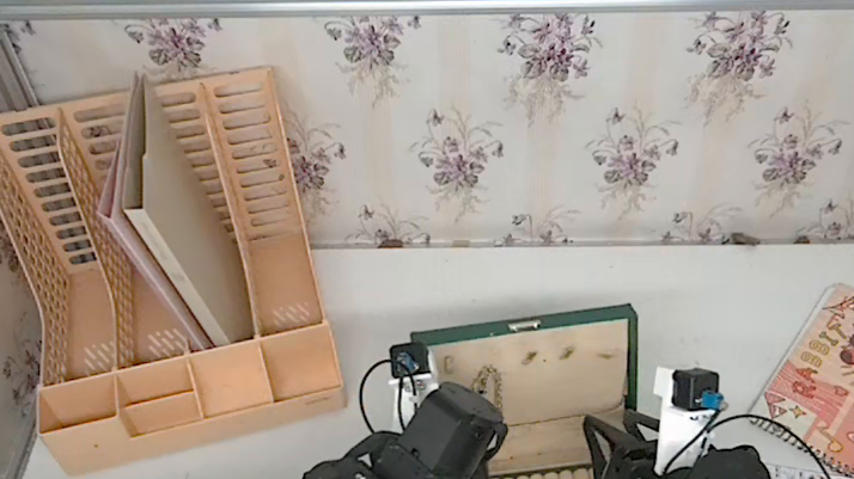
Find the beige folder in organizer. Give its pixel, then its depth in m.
(177, 212), 1.029 m
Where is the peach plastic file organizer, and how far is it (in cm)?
(150, 245), 87.6 cm
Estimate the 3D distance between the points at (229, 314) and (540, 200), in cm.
45.0
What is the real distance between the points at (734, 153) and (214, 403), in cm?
74.2
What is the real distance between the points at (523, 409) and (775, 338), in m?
0.403
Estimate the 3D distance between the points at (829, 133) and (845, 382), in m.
0.334
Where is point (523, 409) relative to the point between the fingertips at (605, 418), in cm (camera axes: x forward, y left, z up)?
8.3, 7.4, 0.1
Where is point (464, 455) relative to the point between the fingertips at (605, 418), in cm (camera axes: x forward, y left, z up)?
-17.4, 13.3, -1.0
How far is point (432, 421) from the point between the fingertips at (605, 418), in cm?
24.5
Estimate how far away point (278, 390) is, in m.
1.056
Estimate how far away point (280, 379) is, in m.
1.059
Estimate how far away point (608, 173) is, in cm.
119.4
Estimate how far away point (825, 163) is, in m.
1.188
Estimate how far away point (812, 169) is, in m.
1.195
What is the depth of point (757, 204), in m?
1.236
